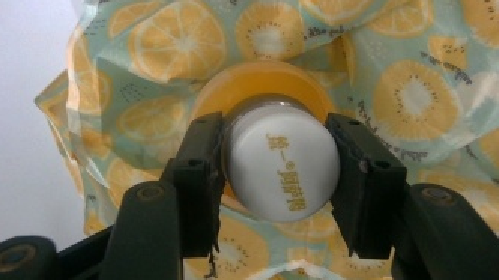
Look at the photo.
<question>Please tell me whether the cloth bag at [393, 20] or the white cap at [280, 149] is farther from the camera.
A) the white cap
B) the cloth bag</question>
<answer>B</answer>
